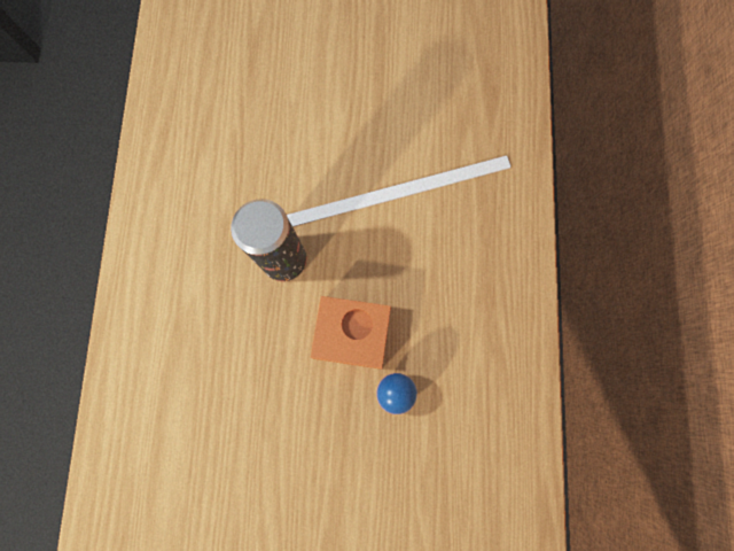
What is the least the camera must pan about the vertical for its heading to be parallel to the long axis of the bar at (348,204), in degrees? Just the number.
79
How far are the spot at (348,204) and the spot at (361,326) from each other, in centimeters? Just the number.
15
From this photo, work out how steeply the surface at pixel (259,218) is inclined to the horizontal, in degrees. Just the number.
0
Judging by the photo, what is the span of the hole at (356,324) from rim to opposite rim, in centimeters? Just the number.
3
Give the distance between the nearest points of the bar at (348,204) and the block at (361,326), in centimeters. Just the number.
9
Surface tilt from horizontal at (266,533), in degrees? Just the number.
0
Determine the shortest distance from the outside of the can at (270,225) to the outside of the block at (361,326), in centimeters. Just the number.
4
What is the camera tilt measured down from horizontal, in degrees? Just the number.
78
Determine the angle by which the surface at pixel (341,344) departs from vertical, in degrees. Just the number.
90
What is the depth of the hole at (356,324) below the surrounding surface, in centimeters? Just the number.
1
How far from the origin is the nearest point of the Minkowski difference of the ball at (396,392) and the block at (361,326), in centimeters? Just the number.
1
